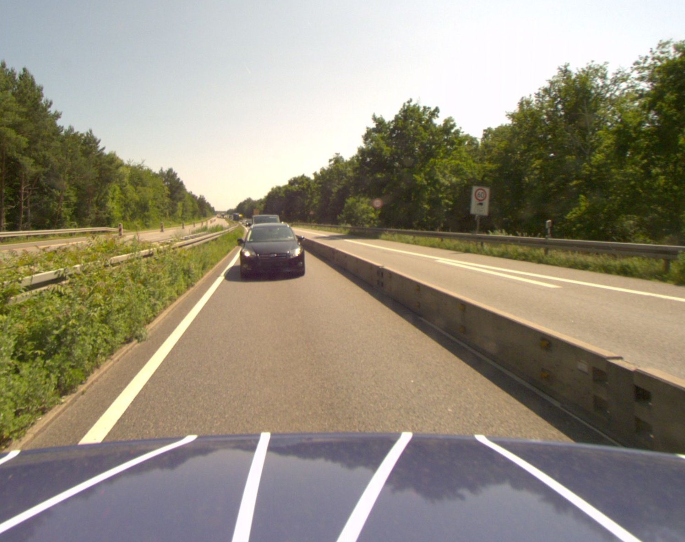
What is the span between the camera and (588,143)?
111 ft

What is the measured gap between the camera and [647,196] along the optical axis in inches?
1129

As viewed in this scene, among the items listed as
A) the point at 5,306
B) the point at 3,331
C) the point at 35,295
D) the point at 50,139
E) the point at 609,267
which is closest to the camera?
the point at 5,306

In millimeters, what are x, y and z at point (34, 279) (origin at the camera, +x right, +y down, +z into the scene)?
(-4557, 157, 5483)

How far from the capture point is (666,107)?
25.7m

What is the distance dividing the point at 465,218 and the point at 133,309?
38.6m

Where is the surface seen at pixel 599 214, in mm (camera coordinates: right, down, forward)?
(14397, -3447, 27259)

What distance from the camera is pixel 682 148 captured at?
77.8 feet

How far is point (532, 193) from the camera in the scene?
32.3 meters

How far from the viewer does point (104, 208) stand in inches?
2038

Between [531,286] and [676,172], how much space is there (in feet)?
79.9

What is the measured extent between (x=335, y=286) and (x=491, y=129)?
5032 centimetres

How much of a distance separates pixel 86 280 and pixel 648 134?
93.0 feet

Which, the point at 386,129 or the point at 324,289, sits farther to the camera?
the point at 386,129

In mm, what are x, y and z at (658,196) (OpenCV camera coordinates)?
(16658, -4253, 26062)

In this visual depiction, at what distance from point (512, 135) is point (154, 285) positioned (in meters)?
41.4

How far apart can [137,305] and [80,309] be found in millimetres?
930

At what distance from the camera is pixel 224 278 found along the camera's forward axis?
11.9 meters

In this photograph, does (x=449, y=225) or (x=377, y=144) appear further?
(x=449, y=225)

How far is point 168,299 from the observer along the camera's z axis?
7.25m

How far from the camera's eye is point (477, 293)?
9.77 m

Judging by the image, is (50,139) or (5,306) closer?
(5,306)

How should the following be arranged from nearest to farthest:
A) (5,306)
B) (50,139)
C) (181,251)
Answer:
(5,306) → (181,251) → (50,139)
